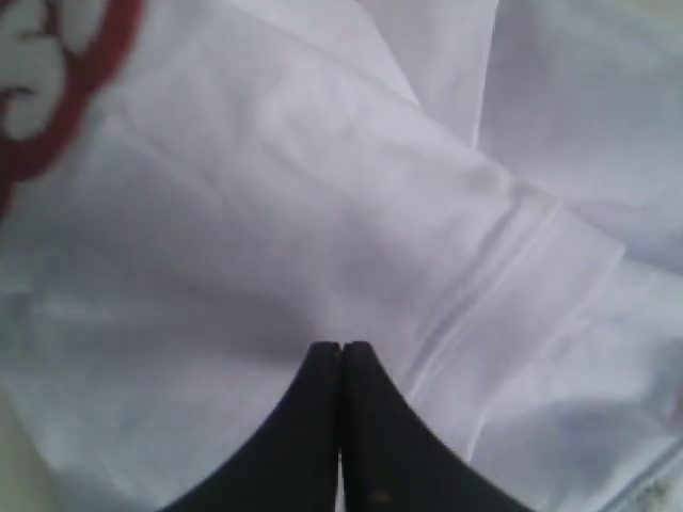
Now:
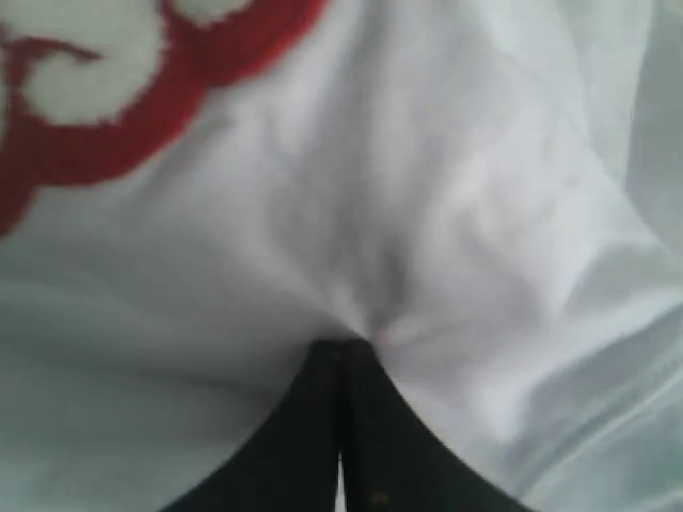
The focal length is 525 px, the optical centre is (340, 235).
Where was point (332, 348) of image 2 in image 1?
on the gripper
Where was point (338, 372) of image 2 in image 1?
on the gripper
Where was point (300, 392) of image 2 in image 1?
on the gripper
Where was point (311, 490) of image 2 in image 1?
on the gripper
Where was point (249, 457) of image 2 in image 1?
on the gripper
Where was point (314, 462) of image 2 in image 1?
on the gripper
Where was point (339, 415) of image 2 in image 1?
on the gripper
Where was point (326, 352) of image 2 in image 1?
on the gripper
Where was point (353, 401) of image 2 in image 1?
on the gripper
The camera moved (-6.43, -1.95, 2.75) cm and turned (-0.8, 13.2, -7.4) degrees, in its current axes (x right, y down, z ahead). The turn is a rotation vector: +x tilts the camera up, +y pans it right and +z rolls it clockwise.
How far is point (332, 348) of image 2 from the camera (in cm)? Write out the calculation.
Match in image 1: it moves with the camera, so can't triangulate
Depth by eye ~ 11.2 cm
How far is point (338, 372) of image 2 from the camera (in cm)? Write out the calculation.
Match in image 1: it moves with the camera, so can't triangulate
Depth by eye ~ 10.0 cm
